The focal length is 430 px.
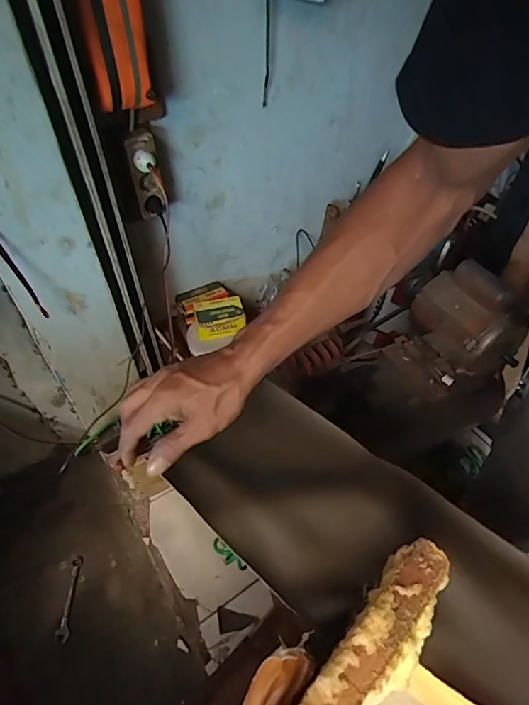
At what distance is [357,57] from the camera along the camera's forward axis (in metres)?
0.953

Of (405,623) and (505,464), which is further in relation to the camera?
(505,464)

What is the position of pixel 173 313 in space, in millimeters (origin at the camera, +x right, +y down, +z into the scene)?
(-233, -101, 1104)

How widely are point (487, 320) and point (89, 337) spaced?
748mm

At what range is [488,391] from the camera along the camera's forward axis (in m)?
0.932

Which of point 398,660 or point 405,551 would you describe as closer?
point 398,660

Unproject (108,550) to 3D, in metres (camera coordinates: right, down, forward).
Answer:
(-0.362, 0.459, 1.004)

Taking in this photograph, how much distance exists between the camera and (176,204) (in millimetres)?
912

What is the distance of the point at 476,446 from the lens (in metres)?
1.121

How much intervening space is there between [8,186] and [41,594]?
818 mm

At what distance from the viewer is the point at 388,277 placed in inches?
15.41

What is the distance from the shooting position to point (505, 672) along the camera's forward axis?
303 millimetres

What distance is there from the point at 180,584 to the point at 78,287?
67.1 centimetres

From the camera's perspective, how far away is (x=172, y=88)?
868 millimetres

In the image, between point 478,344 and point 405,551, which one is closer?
point 405,551

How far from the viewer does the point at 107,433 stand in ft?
3.088

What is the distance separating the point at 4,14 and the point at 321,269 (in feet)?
1.481

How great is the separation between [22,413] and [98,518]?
1.009ft

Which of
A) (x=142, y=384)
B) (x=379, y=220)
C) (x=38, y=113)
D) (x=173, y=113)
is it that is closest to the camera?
(x=379, y=220)

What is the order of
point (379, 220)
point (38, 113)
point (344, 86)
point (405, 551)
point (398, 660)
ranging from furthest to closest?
1. point (344, 86)
2. point (38, 113)
3. point (379, 220)
4. point (405, 551)
5. point (398, 660)

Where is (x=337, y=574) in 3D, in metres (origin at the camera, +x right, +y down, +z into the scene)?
(0.061, 0.186, 0.361)

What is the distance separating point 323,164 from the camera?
1096 millimetres

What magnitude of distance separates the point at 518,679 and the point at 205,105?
89.3 cm
